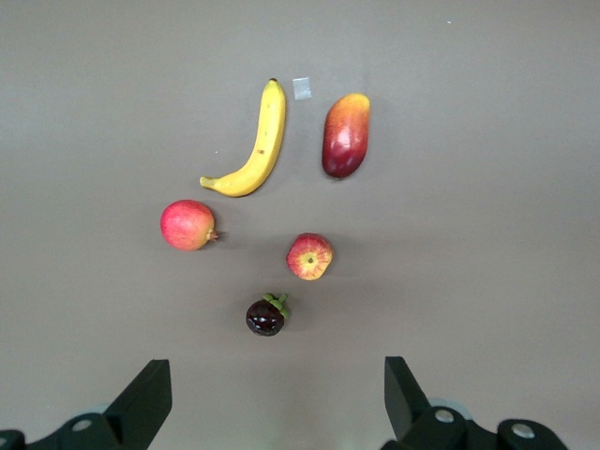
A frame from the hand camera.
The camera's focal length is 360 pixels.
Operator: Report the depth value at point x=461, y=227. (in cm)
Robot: Approximately 56.9 centimeters.
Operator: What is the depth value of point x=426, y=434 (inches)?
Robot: The depth is 3.8 inches.
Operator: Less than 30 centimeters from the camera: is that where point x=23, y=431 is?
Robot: no
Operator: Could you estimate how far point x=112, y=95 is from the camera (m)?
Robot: I'd say 0.557 meters.
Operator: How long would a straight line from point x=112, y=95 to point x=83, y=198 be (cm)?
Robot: Around 17.3 centimeters.
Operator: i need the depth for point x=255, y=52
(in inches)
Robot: The depth is 21.0 inches.
